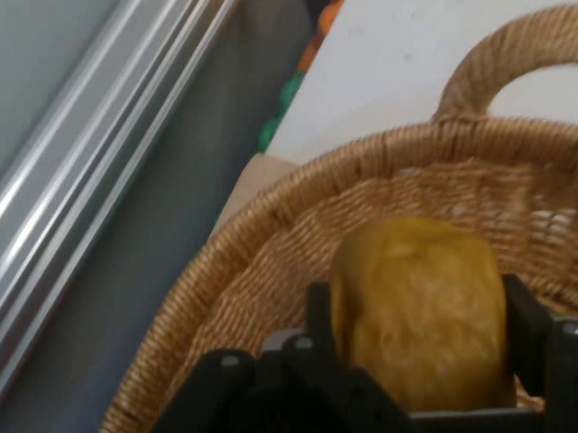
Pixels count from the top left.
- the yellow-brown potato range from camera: 15.4 cm
